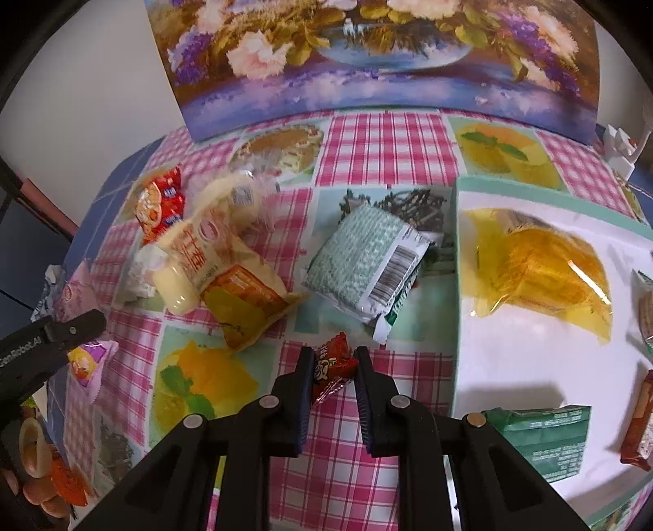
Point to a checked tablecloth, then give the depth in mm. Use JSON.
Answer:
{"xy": [392, 135], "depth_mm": 207}

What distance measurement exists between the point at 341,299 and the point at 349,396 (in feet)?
0.183

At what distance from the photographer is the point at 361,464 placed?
115 mm

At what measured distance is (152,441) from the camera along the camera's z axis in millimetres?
144

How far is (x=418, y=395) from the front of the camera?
0.124 metres

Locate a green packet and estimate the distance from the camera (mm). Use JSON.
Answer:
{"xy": [363, 262], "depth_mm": 133}

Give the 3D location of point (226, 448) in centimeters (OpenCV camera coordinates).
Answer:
(-3.2, 4.9, 6.1)

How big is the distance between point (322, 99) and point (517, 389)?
33.5 cm

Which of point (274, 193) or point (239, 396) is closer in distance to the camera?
point (239, 396)

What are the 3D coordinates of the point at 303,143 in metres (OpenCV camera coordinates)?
(-0.029, -0.152, 0.231)

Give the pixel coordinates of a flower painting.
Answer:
[367, 61]

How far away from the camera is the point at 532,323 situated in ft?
0.385

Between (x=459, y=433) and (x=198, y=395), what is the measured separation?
16.8 cm

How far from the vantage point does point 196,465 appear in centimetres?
4.8

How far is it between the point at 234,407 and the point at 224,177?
0.173m

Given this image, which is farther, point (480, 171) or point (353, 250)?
point (480, 171)

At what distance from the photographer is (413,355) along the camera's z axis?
0.134 meters

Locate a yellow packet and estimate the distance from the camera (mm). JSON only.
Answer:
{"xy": [543, 266], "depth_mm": 93}

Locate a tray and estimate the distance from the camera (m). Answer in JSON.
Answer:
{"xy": [531, 368], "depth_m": 0.108}

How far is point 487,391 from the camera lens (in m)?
0.112

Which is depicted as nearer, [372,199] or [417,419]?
[417,419]

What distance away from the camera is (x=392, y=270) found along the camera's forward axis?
5.02 inches
